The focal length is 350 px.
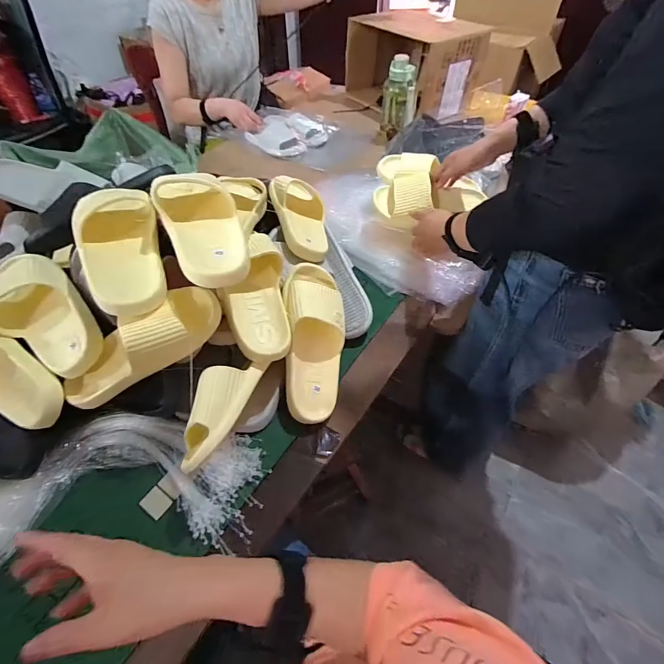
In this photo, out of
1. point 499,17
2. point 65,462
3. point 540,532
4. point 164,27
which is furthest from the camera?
point 499,17

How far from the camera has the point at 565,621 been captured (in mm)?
925

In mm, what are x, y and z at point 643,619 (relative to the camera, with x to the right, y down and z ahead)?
(848, 781, 955)

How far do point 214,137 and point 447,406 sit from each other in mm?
1337

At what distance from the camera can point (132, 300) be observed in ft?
1.44

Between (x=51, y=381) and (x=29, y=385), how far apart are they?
1.06 inches

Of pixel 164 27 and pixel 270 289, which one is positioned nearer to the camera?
pixel 270 289

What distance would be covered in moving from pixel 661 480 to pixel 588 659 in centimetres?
57.1

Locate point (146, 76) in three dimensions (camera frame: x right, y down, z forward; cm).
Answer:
(-72.1, -99.1, 136.3)

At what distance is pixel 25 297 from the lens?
1.683ft

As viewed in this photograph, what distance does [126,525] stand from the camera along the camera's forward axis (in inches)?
18.40

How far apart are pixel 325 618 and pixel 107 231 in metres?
0.62

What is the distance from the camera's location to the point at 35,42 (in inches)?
69.64

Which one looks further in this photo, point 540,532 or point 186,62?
point 186,62

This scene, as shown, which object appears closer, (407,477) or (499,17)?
(407,477)

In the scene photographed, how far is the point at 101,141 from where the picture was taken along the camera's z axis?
1302mm

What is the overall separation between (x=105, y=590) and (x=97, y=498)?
28.3 centimetres

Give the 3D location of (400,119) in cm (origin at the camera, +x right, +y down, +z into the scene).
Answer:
(22.2, -69.4, 114.6)

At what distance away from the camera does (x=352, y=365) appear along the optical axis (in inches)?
24.10

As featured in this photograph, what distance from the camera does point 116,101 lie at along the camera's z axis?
188.6 cm

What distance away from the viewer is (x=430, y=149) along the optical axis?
3.100ft

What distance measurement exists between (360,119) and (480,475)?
124.8 centimetres

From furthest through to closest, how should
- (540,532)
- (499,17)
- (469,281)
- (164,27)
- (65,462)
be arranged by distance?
(499,17)
(164,27)
(540,532)
(469,281)
(65,462)
